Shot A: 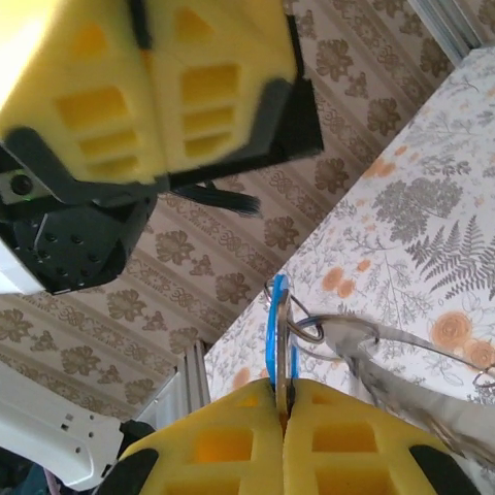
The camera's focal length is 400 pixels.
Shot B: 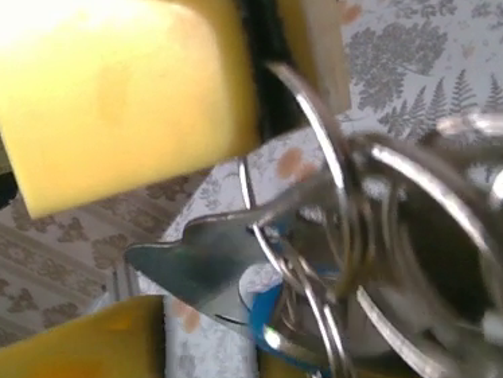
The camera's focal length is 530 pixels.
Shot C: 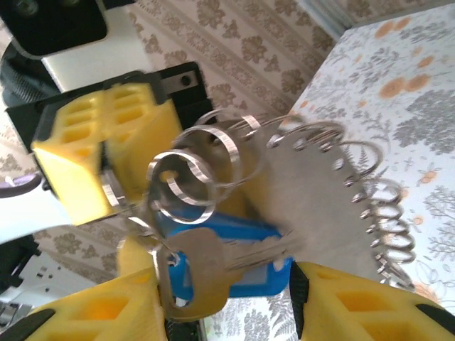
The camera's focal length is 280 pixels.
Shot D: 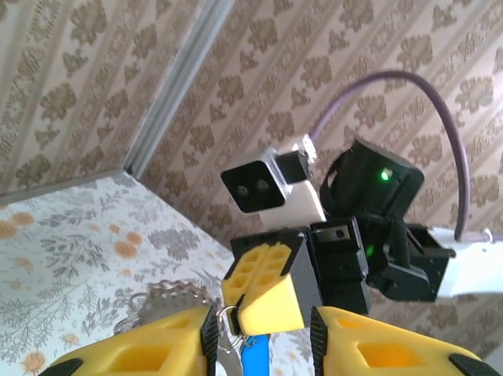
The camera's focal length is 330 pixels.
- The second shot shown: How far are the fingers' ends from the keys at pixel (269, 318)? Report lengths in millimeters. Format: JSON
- {"value_mm": 14}
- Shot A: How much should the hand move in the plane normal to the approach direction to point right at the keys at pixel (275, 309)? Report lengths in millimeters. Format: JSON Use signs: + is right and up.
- {"right_mm": -1, "up_mm": 22}
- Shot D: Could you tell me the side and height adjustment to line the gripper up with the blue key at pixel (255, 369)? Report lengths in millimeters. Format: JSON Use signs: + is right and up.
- {"right_mm": -4, "up_mm": -101}
